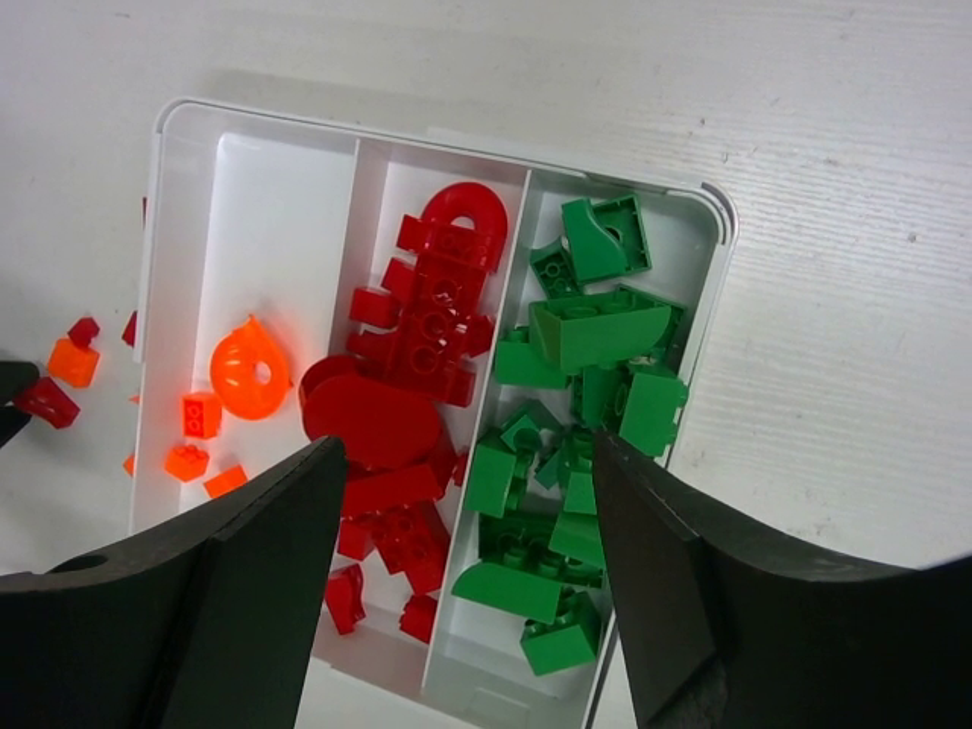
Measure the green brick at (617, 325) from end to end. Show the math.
Physical size ≈ 5.5 cm
Edges: (531, 342), (670, 316)
Size in pixels = √((670 − 531)² + (342 − 316)²) = 141 px
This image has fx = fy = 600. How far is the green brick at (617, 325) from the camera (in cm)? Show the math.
Distance = focal length × physical size / size in pixels = 600 × 5.5 / 141 = 23.4 cm
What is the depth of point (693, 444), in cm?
28.6
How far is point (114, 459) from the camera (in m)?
0.38
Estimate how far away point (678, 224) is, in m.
0.26
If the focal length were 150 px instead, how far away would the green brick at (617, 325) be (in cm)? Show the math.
Distance = focal length × physical size / size in pixels = 150 × 5.5 / 141 = 5.9 cm
